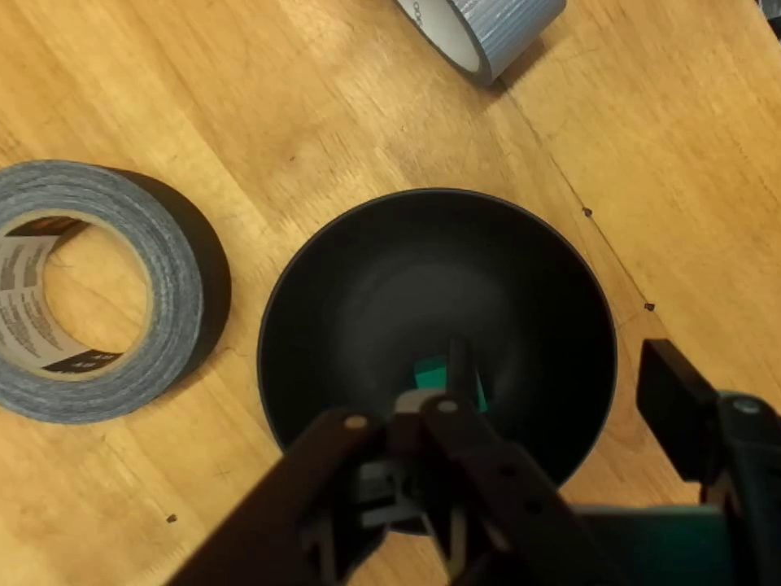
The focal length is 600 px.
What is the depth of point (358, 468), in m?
0.108
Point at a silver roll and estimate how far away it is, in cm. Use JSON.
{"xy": [58, 381], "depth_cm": 29.4}
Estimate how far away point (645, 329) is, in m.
0.359
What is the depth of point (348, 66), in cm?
32.9
